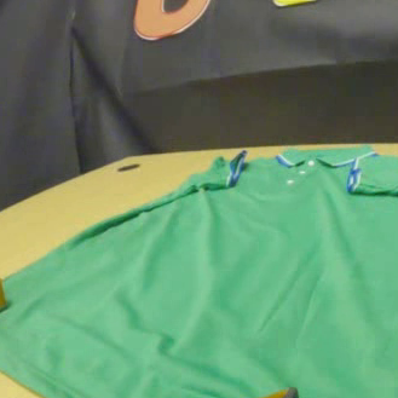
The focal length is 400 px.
Q1. Measure the straight-line distance from the green polo shirt at (260, 295) to the surface at (165, 280). I need it in cm.
A1. 9.4

Q2. i need the depth for the surface at (241, 34)
I need it in cm.
A2. 78.8

Q3. Depth of the green polo shirt at (260, 295) from the viewer? I need it in cm.
A3. 26.8

Q4. Let me know the depth of the surface at (155, 212). I need it in cm.
A4. 51.1

Q5. What depth does the camera see the surface at (261, 256) at? I need it in cm.
A5. 32.3

Q6. Please tell me the depth of the surface at (191, 114) as seen from the camera. I need it in cm.
A6. 91.4

